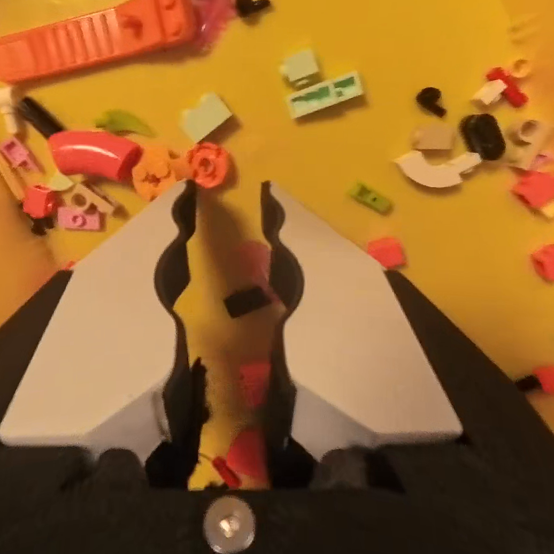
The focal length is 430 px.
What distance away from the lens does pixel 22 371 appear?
0.070 metres

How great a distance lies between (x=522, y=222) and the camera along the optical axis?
0.538ft

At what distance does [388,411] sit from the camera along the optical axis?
72mm

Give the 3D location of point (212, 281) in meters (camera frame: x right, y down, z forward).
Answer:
(-0.027, 0.001, 0.168)

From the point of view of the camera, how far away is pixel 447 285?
17.1cm

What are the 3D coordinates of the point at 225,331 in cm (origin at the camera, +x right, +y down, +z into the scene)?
(-2.2, 2.1, 17.6)

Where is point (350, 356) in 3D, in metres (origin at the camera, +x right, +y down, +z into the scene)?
(0.012, 0.013, 0.079)

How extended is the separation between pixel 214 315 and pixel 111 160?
7.2 centimetres

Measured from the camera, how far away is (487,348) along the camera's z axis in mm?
181

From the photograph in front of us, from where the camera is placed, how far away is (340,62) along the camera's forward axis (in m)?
0.142

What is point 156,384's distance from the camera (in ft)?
0.232

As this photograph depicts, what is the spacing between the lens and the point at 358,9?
0.447ft

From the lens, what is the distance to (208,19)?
13.3 cm
